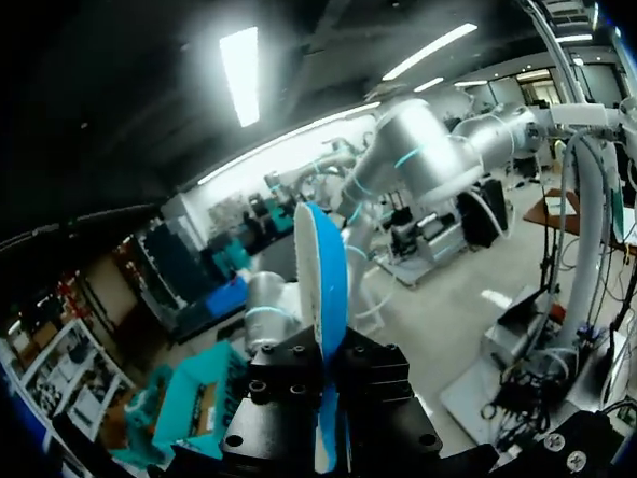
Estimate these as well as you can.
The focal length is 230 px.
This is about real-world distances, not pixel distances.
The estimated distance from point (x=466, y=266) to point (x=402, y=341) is 3.1 feet.
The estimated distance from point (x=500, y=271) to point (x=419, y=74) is 19.5 feet.
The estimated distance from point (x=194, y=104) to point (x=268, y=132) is 8.9 feet.
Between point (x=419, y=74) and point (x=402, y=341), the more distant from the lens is point (x=419, y=74).
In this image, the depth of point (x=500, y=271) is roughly 4.6 feet.
